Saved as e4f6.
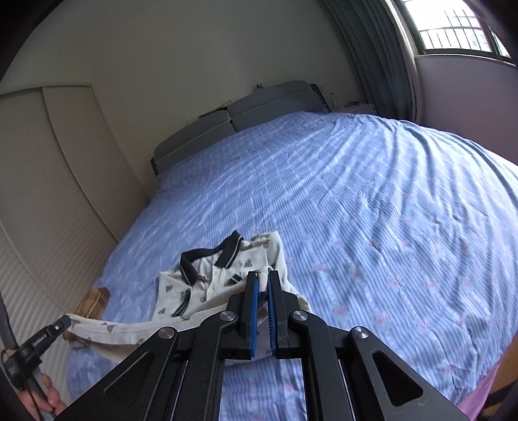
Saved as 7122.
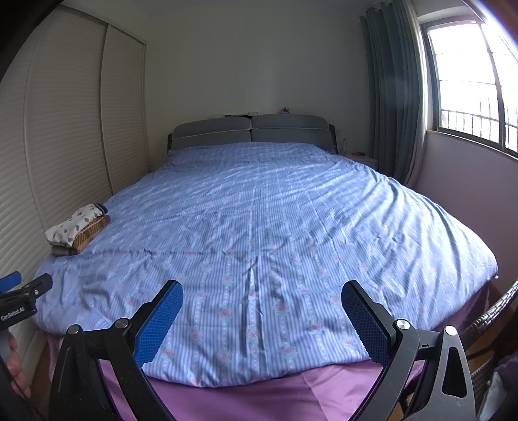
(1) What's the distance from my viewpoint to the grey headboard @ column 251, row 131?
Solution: 199.8 cm
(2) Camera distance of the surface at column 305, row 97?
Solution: 204.0 cm
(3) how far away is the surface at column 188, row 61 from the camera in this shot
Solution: 174.3 cm
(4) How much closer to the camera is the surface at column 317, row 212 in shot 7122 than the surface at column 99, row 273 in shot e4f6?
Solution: 54.2 cm
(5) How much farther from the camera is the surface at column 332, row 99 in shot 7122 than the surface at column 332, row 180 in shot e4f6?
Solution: 151.8 cm
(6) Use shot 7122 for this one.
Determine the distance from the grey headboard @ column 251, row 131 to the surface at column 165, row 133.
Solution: 113.5 cm
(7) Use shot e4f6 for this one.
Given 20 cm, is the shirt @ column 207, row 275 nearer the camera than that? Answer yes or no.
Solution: no
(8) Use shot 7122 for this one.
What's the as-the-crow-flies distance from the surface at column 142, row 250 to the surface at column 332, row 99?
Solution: 255.7 cm
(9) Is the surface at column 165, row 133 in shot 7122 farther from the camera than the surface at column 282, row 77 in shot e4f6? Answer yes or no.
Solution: yes
